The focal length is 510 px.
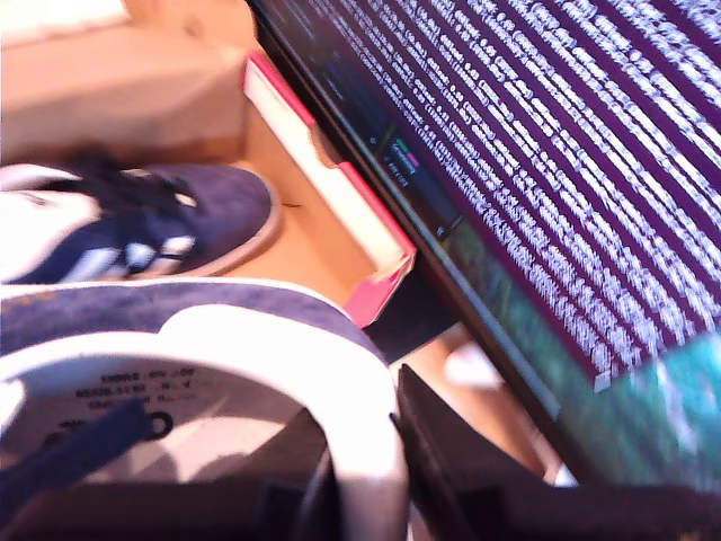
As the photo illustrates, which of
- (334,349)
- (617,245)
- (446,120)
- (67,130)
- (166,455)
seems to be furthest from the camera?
(67,130)

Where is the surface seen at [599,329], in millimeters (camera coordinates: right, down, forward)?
(119, 30, 264)

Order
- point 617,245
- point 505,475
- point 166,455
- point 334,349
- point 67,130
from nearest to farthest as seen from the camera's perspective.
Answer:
point 505,475
point 334,349
point 166,455
point 617,245
point 67,130

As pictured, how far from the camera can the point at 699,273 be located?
0.222 meters

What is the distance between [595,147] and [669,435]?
146mm

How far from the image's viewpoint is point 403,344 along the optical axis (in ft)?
1.433

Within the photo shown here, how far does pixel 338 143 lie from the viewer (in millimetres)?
362

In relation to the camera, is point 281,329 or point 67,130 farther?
point 67,130

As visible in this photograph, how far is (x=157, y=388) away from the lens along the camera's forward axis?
0.129m

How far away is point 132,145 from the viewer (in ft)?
1.245

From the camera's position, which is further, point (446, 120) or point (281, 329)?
point (446, 120)

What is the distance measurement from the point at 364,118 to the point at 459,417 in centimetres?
26.9

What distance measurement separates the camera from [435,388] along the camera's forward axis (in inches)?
17.07

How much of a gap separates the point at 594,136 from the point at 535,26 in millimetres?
58

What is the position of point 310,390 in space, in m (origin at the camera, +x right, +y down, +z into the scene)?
(-0.011, 0.023, 0.097)

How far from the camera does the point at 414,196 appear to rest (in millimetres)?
328

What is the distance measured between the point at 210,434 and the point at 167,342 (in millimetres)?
48

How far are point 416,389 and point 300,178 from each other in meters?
0.304

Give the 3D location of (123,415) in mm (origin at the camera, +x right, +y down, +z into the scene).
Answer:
(-60, 36, 128)

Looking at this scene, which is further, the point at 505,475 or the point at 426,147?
the point at 426,147

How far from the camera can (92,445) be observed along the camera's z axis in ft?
0.386

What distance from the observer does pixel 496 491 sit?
61mm

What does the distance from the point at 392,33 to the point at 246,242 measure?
7.42 inches
